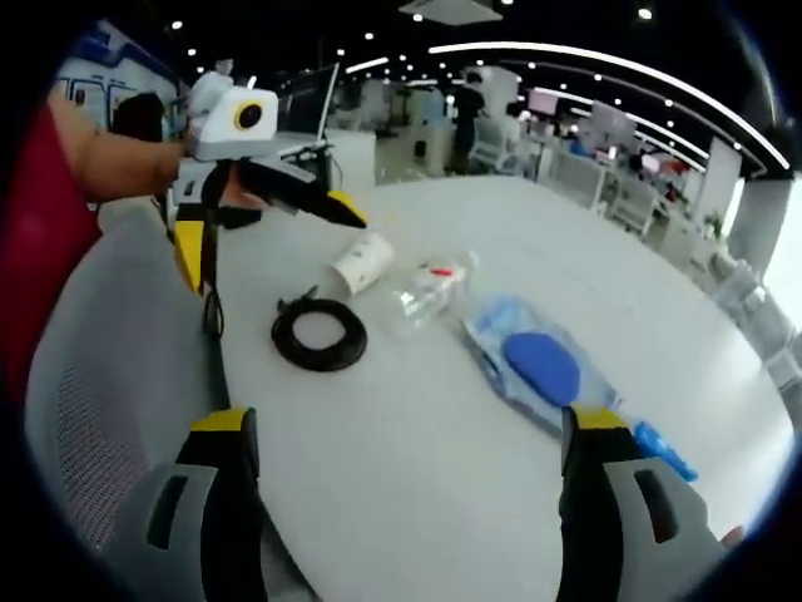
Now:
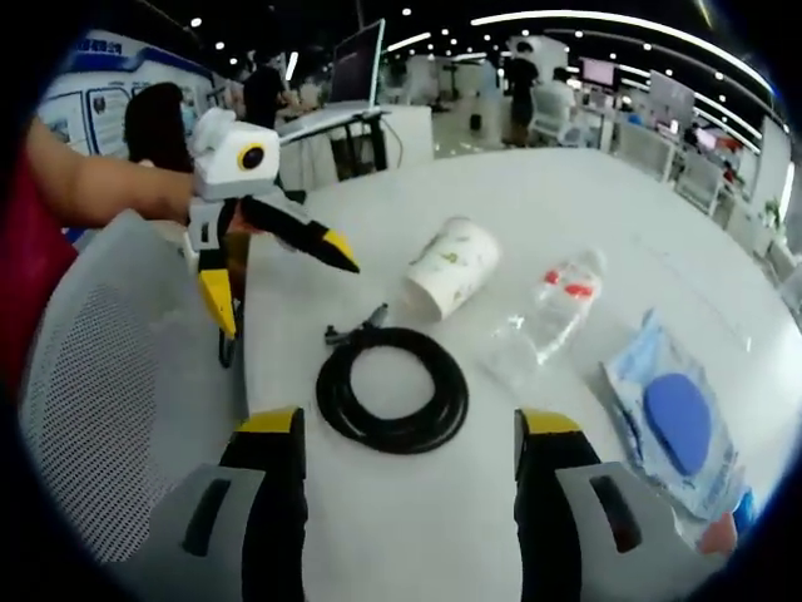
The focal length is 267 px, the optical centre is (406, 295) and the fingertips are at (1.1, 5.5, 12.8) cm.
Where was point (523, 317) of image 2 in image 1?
[402, 291]
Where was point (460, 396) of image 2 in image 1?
[362, 338]
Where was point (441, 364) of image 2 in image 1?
[351, 319]
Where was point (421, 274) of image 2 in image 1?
[340, 264]
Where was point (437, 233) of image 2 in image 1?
[353, 240]
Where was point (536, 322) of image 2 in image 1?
[412, 295]
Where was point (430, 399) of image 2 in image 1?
[342, 338]
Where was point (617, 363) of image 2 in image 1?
[473, 320]
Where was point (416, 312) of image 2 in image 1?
[337, 290]
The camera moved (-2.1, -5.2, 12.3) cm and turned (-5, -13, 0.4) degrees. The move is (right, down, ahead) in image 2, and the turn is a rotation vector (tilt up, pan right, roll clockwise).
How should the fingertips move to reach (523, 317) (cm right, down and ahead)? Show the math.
Same point in image 1: (402, 291)
Lens distortion: too large to triangulate
Depth ~ 18.6 cm
Right of the camera ~ 8.7 cm
Down from the camera ~ 1.6 cm
From the fingertips = (right, down, depth) - fingertips = (8.7, 1.6, 18.6) - (1.1, 5.5, 12.8) = (7.6, -3.9, 5.8) cm
Would the fingertips close on that exact spot? no
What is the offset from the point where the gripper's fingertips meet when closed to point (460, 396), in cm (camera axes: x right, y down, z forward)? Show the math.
Same point in image 1: (362, 338)
Lens distortion: too large to triangulate
Depth ~ 17.9 cm
Right of the camera ~ 3.9 cm
Down from the camera ~ 7.2 cm
From the fingertips = (right, down, depth) - fingertips = (3.9, 7.2, 17.9) - (1.1, 5.5, 12.8) = (2.8, 1.7, 5.1) cm
Would the fingertips close on that exact spot? no
